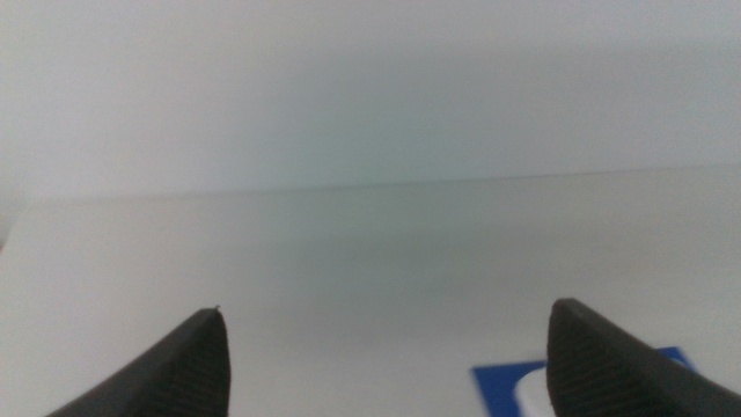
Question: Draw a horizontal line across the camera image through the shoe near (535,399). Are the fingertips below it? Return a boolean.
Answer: false

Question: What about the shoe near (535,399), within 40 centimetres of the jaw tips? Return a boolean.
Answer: true

